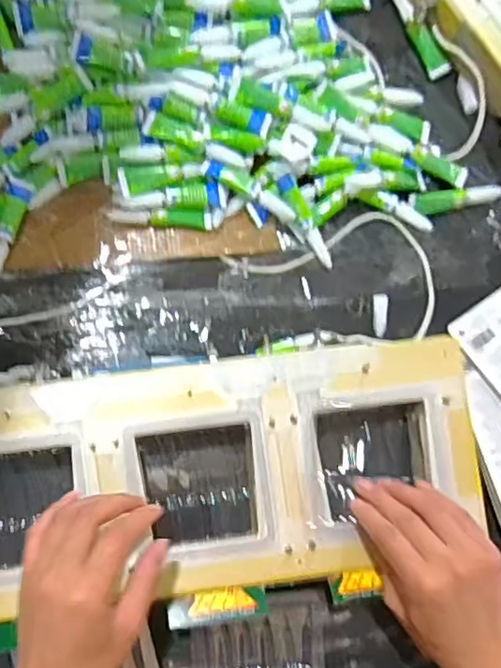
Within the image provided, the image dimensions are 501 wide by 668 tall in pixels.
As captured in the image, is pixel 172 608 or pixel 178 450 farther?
pixel 178 450

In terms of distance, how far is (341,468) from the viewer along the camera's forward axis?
1.485 ft

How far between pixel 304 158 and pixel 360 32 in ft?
0.476

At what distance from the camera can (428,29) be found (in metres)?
0.581

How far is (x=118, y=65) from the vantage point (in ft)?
1.673

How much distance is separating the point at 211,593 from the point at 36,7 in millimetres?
468

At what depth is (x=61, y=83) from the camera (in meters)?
0.497

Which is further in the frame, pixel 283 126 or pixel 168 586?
pixel 283 126

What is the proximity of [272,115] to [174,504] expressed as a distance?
30.9cm

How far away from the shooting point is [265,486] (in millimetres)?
439

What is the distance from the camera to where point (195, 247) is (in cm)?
51.3

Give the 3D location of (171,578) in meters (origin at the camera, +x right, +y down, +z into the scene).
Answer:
(-0.058, 0.183, 0.411)

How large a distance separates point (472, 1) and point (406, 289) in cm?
22.6

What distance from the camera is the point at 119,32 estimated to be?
0.510 meters

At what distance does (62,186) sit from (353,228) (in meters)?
0.239

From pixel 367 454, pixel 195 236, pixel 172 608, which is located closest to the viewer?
pixel 172 608

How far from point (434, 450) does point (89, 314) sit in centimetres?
29.3

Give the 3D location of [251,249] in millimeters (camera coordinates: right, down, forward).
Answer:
(-3, -60, 522)

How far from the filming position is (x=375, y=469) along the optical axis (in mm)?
456

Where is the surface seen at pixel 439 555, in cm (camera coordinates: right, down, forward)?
(12.3, 14.9, 38.4)

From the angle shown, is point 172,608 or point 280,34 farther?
point 280,34

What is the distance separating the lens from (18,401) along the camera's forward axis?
42.8 centimetres

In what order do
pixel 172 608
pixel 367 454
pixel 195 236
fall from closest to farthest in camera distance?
pixel 172 608 → pixel 367 454 → pixel 195 236
